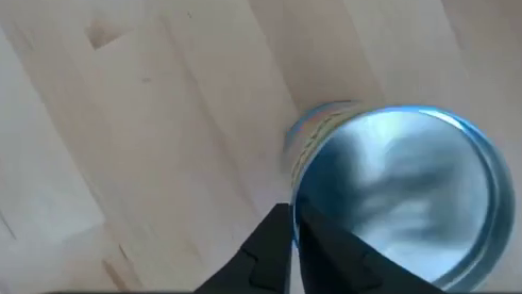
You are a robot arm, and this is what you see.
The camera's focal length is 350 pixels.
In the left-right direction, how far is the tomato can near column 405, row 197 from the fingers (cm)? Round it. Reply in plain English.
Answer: Relative to the jaws, the side-to-side position of the tomato can near column 405, row 197 is 4 cm right.
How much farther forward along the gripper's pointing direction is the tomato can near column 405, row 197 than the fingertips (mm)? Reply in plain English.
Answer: Along the gripper's pointing direction, the tomato can near column 405, row 197 lies ahead of the fingertips by 8 mm.
